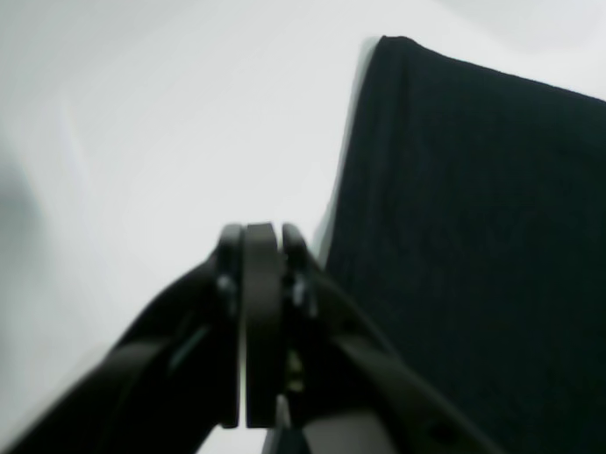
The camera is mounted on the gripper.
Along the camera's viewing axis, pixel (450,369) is 242 mm out.
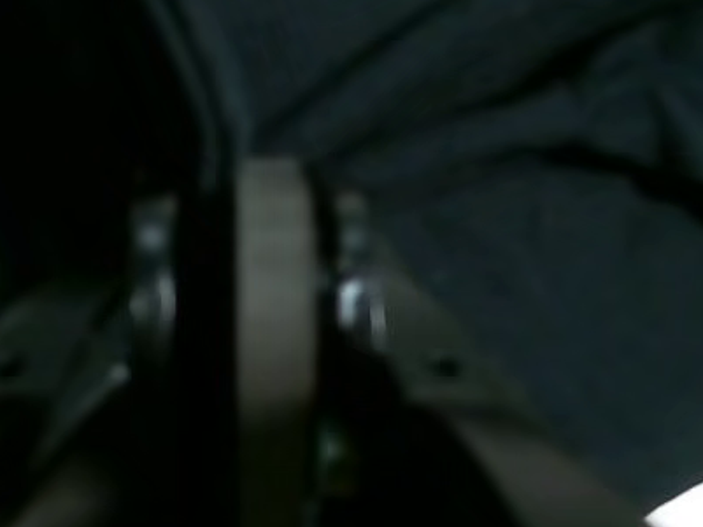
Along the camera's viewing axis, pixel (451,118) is 179 mm out.
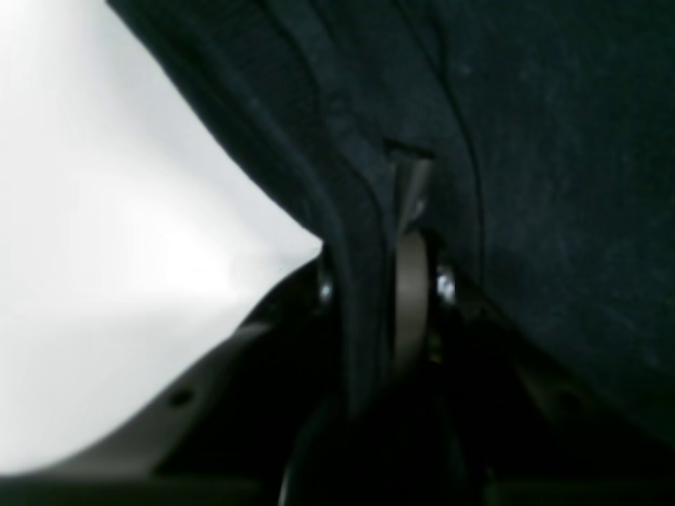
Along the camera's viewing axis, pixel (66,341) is 153 mm out.
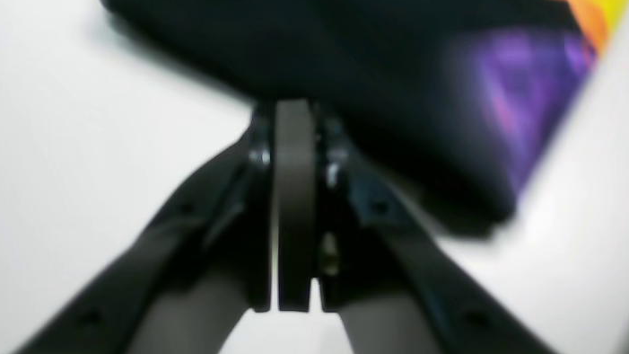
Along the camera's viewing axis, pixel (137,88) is 243 mm out.
